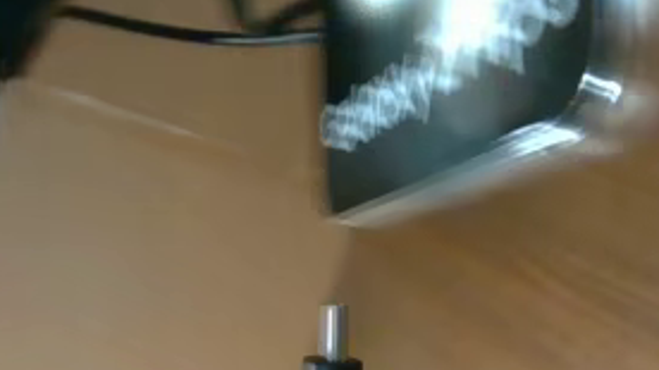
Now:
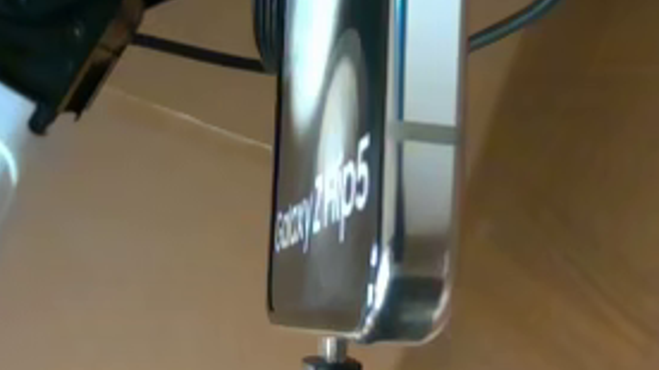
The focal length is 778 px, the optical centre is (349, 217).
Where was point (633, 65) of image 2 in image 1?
hidden
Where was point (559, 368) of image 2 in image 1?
[491, 334]
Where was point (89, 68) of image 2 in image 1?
moved
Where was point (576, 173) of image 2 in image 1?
hidden
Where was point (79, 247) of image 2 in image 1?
out of view
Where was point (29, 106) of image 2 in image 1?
out of view
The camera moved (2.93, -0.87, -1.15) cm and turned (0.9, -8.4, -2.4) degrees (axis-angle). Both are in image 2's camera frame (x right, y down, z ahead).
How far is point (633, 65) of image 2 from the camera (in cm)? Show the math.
Same point in image 1: hidden, so can't triangulate
Depth by eye ≈ 57.7 cm
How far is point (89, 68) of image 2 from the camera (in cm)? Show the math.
Same point in image 1: it moved, so can't triangulate
Depth by eye ≈ 24.8 cm
